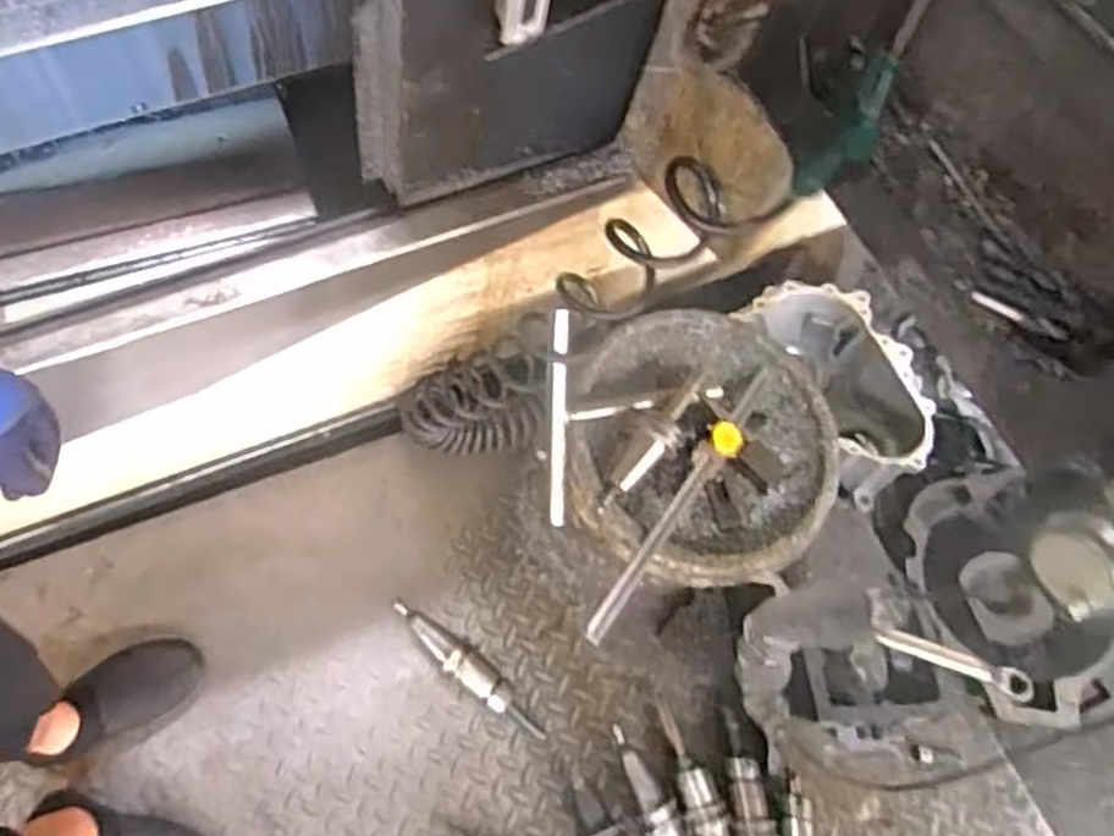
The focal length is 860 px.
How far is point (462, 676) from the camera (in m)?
1.13
